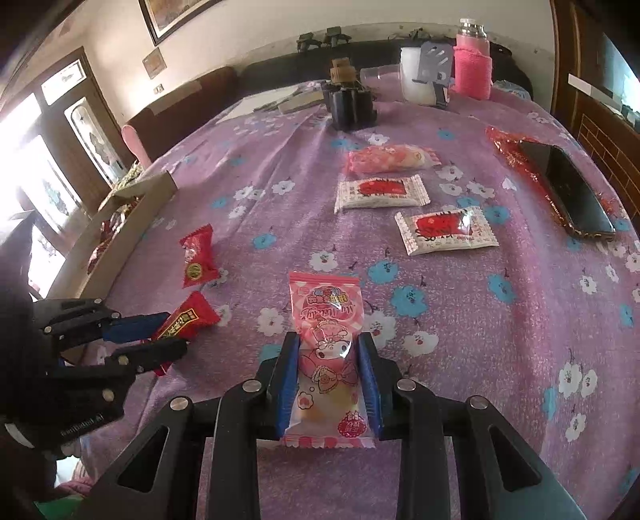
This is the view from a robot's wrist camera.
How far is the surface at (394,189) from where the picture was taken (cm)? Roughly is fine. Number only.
19
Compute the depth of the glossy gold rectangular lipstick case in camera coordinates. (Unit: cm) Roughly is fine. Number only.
No glossy gold rectangular lipstick case visible
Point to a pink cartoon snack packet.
(326,352)
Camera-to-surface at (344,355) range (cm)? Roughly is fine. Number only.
11
